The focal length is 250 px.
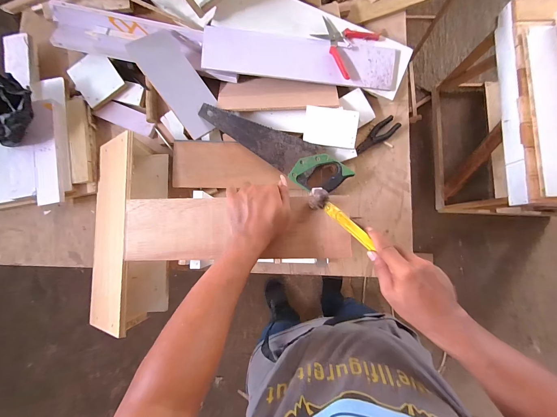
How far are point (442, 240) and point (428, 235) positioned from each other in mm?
74

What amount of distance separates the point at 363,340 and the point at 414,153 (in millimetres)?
1370

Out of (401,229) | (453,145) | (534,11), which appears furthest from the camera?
(453,145)

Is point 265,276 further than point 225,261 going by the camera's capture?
Yes

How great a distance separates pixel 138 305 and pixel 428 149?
162.2 centimetres

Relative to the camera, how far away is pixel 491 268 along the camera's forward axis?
4.511ft

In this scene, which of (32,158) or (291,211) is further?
(32,158)

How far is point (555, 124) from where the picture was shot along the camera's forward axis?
2.836 ft

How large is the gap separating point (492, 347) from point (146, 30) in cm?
101.3

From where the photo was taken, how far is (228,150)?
0.713 metres

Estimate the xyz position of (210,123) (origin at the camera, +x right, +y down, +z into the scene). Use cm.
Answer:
(-18.9, -23.7, 70.8)

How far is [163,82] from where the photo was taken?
0.684 m

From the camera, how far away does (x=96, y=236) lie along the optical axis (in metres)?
0.728

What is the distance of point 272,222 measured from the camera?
40.7 cm

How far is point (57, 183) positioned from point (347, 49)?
90.0cm

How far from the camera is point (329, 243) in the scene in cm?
43.8

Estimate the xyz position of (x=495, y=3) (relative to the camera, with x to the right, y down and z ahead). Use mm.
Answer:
(1333, -1260, 1560)

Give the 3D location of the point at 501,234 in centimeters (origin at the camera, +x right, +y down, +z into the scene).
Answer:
(120.4, 13.9, 137.3)

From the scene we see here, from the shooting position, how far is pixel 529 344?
1296 millimetres

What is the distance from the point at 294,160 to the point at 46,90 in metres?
0.765

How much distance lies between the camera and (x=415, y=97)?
1.506 meters

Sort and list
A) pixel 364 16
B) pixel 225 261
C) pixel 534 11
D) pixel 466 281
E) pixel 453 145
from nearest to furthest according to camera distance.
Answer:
pixel 225 261 < pixel 364 16 < pixel 534 11 < pixel 466 281 < pixel 453 145

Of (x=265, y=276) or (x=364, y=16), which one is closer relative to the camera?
(x=364, y=16)
